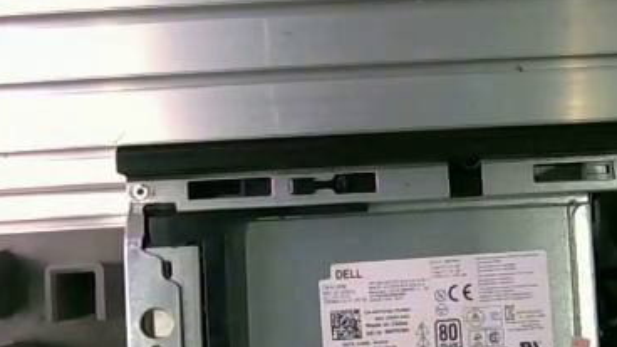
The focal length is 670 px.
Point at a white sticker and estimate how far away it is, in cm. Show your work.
Pixel: (409, 336)
Edge pixels: (322, 329), (550, 312)
Size in the image = √((550 − 322)² + (329 − 312)²) = 229 px
Real size ≈ 7.7 cm
Depth = focal length × real size ÷ size in the image = 670 × 7.7 ÷ 229 = 22.5 cm
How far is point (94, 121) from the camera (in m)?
0.381
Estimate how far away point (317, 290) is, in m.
0.221
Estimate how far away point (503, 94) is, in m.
0.387
